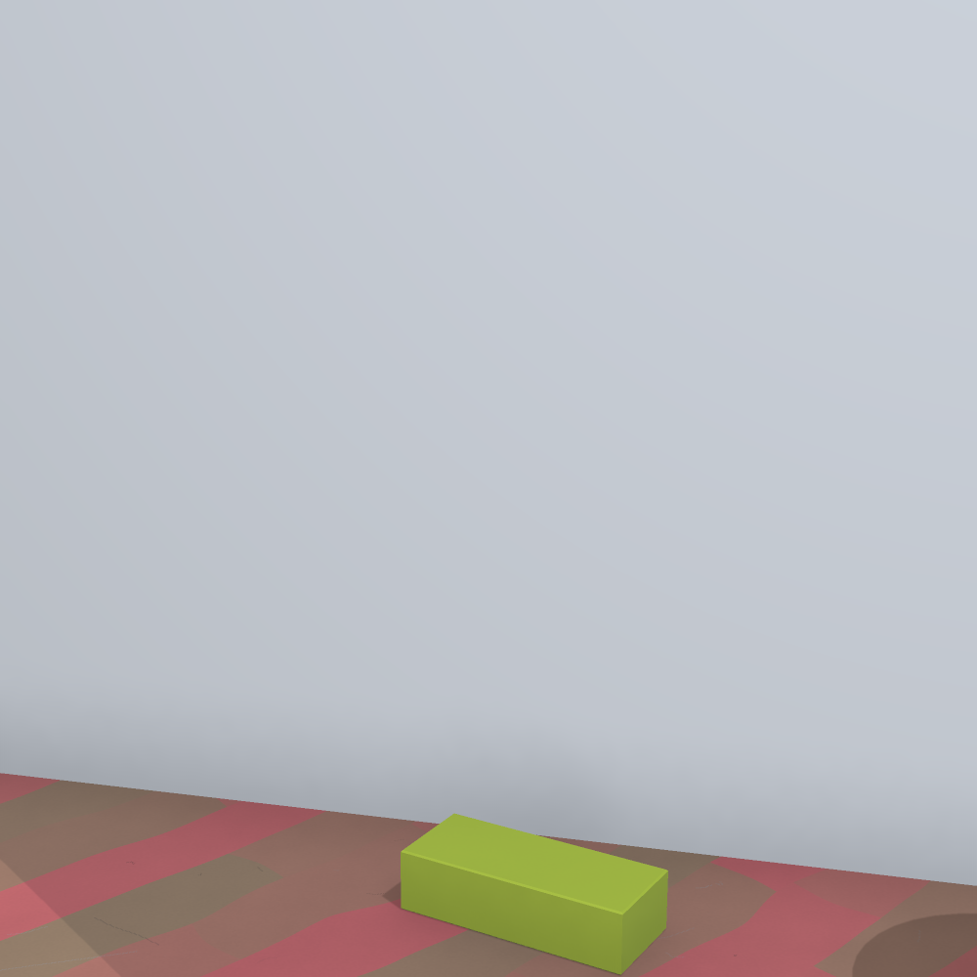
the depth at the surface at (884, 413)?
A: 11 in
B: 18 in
B

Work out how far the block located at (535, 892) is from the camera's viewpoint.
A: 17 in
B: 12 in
A

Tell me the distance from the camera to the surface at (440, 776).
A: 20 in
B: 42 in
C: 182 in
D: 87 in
A

